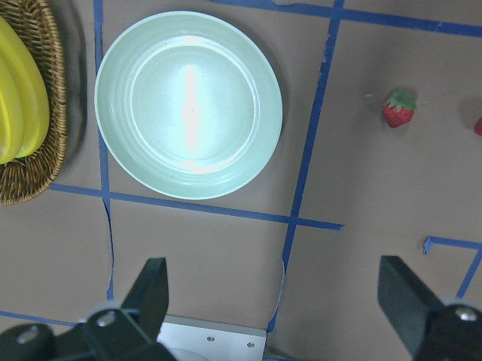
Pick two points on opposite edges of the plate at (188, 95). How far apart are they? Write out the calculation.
Real size ≈ 19.5 cm
Opposite edges: (95, 105), (282, 105)
Apparent size = 282 − 95 = 187 px
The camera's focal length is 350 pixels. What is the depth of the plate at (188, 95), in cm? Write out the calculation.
Depth = focal length × real size / apparent size = 350 × 19.5 / 187 = 36.5 cm
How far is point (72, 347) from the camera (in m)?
0.095
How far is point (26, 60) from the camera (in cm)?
34.8
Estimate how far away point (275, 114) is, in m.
0.364
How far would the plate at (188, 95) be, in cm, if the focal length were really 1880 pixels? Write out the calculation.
Depth = focal length × real size / apparent size = 1880 × 19.5 / 187 = 196.0 cm
